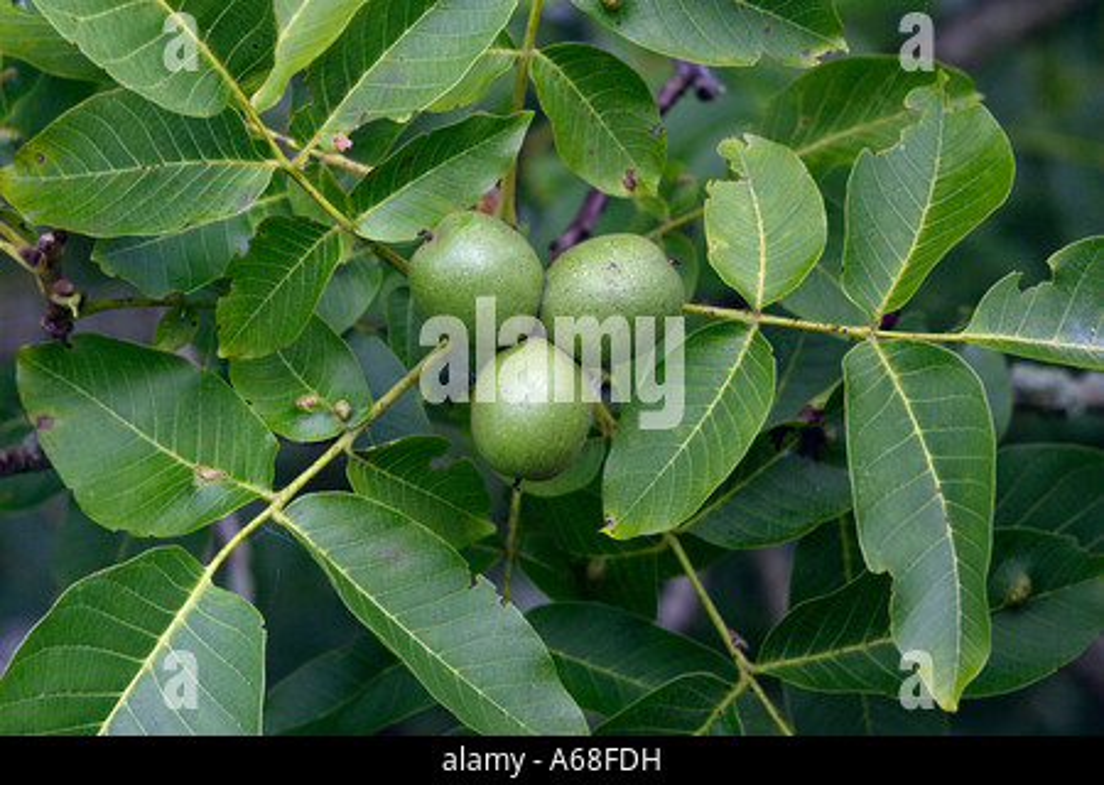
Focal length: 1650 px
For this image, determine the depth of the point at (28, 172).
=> 47.8cm
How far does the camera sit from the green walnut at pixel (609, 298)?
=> 51.7cm
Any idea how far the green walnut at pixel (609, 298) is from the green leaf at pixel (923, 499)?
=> 11.5cm
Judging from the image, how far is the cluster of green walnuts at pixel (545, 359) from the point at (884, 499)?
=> 11.2cm
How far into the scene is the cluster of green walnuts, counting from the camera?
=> 51.2cm
